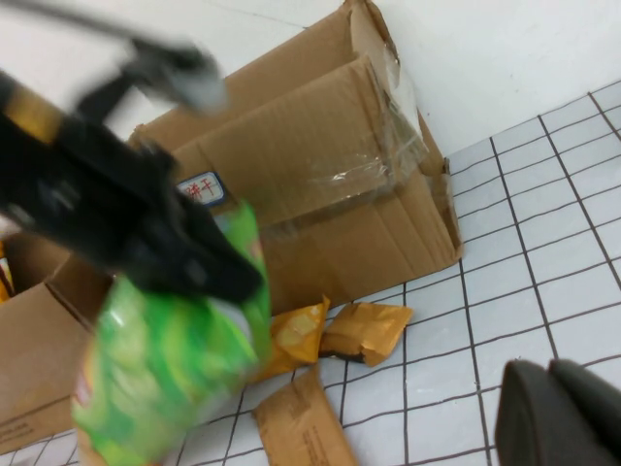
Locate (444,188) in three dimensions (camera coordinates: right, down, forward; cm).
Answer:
(12.0, -5.0, 51.9)

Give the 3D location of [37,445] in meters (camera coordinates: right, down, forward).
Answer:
(-0.265, 0.196, 0.581)

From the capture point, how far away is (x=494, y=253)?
0.445 metres

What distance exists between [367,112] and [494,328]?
16.3cm

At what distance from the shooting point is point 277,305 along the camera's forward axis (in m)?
0.500

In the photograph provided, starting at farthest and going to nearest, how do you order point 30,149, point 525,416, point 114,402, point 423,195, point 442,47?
point 442,47 → point 423,195 → point 114,402 → point 30,149 → point 525,416

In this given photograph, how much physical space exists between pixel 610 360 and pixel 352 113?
8.15 inches

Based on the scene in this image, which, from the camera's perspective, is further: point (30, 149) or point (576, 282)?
point (576, 282)

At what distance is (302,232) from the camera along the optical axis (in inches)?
17.52

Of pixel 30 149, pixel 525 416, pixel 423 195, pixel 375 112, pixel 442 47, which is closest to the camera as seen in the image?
pixel 525 416

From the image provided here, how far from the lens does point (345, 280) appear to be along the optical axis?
1.561ft

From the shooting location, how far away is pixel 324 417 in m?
0.384

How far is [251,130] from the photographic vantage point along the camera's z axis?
38.9 centimetres

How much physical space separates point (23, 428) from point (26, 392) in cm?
5.7

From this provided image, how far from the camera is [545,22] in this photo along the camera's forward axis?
1.716 feet

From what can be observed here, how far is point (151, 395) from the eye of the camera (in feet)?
1.014

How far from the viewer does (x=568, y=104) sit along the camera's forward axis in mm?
559

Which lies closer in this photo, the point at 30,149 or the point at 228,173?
the point at 30,149

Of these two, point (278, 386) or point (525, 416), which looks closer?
point (525, 416)

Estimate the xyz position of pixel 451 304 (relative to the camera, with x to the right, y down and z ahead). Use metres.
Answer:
(0.104, 0.042, 0.426)

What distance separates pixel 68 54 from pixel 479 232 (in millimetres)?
435

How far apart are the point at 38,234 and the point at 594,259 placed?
13.07 inches

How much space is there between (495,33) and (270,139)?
26.8 centimetres
